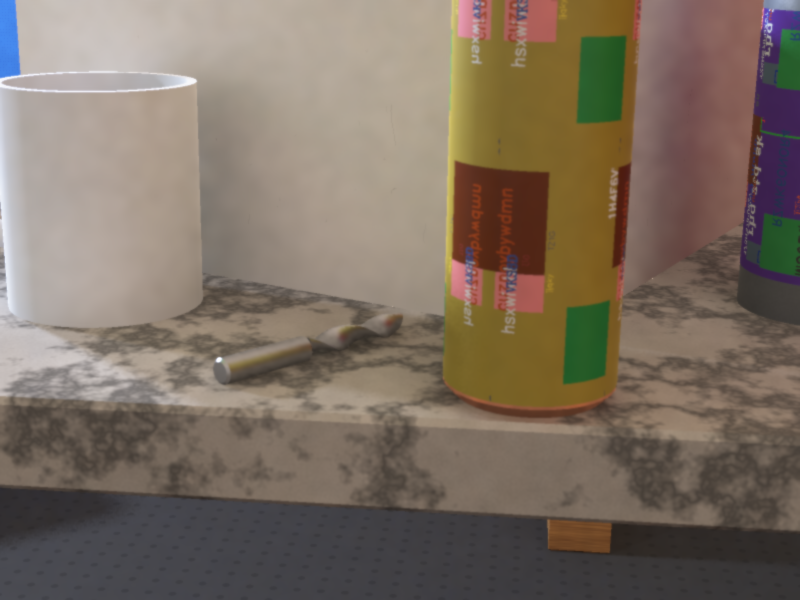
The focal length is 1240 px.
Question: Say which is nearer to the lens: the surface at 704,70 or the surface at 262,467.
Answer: The surface at 262,467

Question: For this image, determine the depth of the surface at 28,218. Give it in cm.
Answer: 43.5 centimeters

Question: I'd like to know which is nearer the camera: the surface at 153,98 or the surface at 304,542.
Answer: The surface at 153,98

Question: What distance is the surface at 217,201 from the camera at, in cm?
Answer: 50.5 centimeters

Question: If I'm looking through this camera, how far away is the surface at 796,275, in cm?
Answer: 45.2 centimeters

